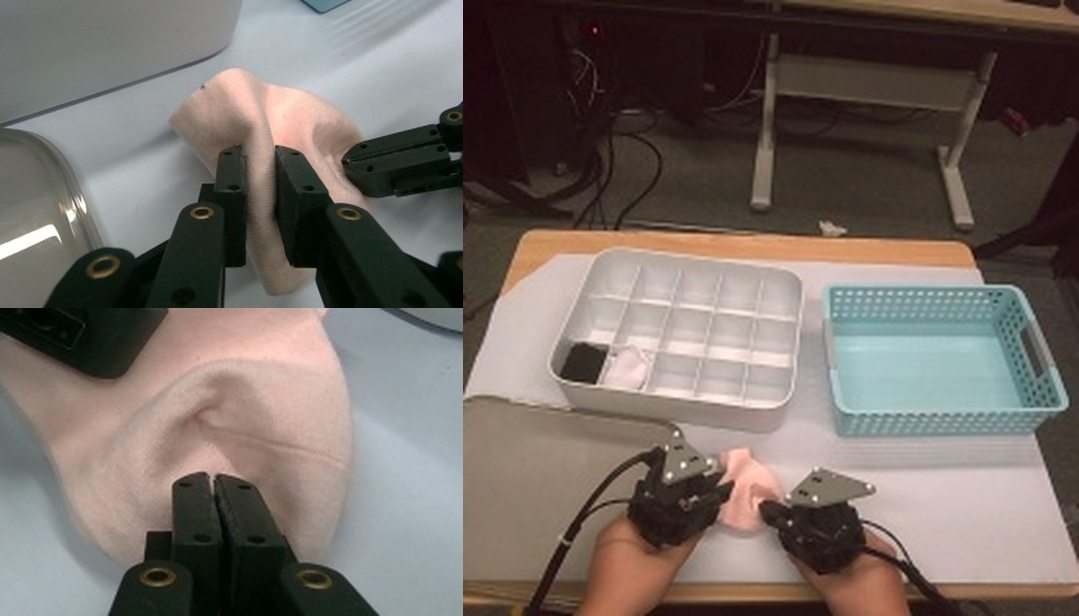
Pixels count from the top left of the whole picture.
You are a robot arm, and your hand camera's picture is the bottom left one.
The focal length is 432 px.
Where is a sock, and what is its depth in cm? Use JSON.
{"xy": [252, 385], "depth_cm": 9.2}
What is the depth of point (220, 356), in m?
0.10
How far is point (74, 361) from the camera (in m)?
0.11
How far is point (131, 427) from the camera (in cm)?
9.8
